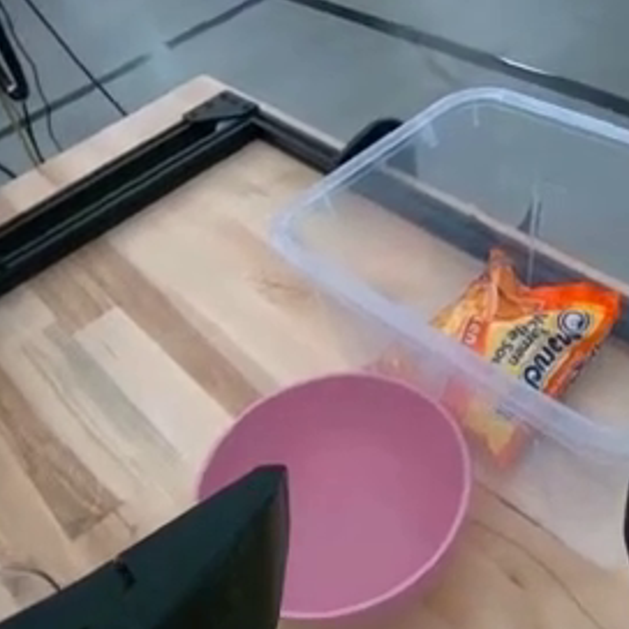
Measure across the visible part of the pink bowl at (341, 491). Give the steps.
Physical span ≈ 13.4 cm
Edge pixels: (279, 391), (414, 582)
Span in the image = √((414 − 279)² + (582 − 391)²) = 234 px
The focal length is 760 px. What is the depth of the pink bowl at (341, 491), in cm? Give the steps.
Depth = focal length × physical span ÷ span in the image = 760 × 13.4 ÷ 234 = 43.5 cm
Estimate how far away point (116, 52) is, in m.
3.224
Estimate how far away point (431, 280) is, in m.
0.593
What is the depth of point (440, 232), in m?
0.617
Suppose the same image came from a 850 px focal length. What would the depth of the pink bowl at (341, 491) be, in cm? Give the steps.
Depth = focal length × physical span ÷ span in the image = 850 × 13.4 ÷ 234 = 48.7 cm
